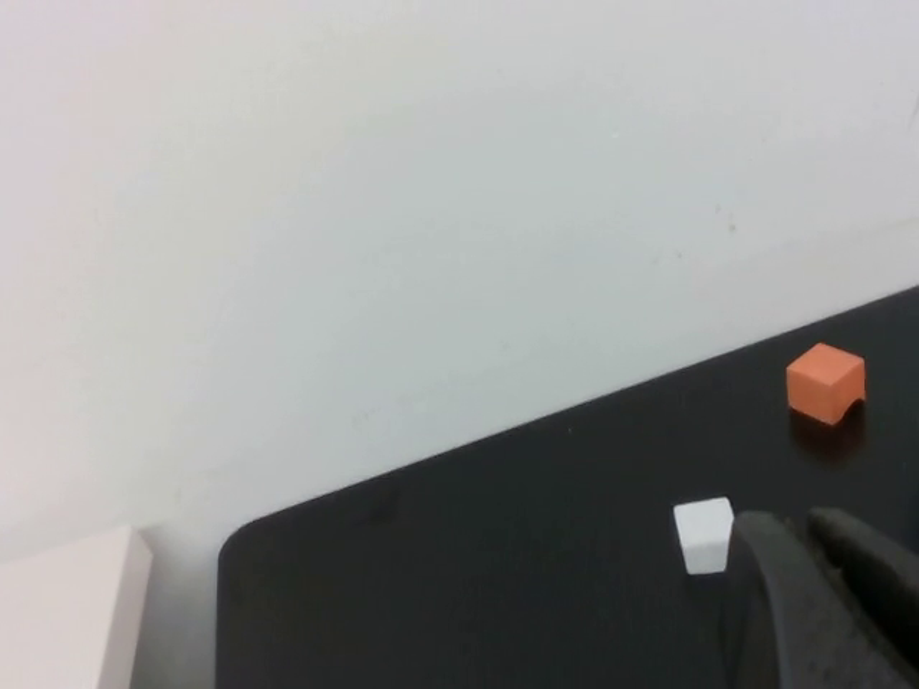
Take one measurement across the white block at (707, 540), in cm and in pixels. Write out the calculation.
Actual span ≈ 4.2 cm
Endpoints: (701, 501), (713, 571)
Span in pixels = √((713 - 701)² + (571 - 501)²) = 71 px
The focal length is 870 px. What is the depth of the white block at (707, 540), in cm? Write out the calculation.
Distance = focal length × actual span / span in pixels = 870 × 4.2 / 71 = 51.5 cm
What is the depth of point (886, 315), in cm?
69.6
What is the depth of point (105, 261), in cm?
55.1
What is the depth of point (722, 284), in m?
0.68
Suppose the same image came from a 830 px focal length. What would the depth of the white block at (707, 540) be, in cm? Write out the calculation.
Distance = focal length × actual span / span in pixels = 830 × 4.2 / 71 = 49.1 cm
